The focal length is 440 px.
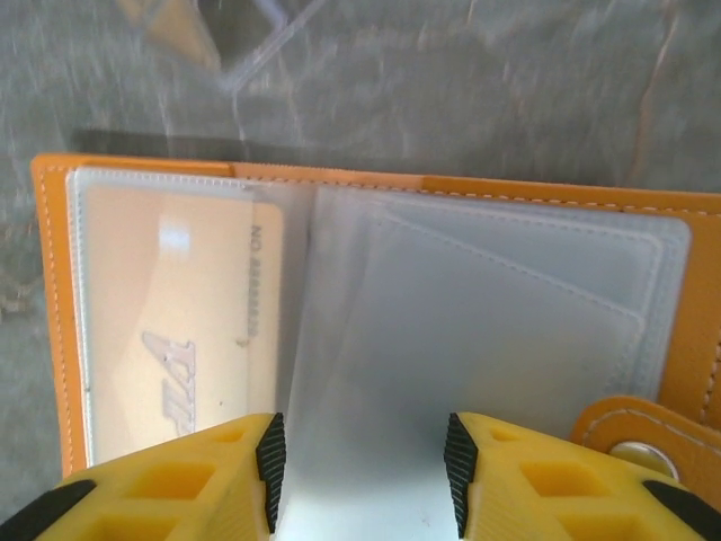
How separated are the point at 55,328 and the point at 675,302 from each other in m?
0.15

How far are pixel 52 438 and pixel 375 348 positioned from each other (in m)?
0.12

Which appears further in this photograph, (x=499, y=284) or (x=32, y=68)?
(x=32, y=68)

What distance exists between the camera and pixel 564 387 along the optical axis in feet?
0.28

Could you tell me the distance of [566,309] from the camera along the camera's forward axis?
0.08 m

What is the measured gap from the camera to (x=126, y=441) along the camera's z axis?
124 mm

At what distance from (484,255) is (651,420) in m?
0.04

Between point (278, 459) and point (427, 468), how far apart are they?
3.3 centimetres

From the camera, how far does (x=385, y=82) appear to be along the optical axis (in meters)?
0.09

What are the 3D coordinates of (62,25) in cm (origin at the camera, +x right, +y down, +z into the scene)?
(-8.0, -6.4, 11.5)

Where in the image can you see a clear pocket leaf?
[372,338]

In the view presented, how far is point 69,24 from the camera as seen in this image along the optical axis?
0.374ft

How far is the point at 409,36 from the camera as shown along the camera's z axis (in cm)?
8.8

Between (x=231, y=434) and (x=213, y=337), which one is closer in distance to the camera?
(x=231, y=434)

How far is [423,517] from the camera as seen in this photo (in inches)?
3.99

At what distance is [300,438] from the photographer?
0.353ft

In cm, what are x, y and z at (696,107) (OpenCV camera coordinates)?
(5.7, -2.7, 7.4)
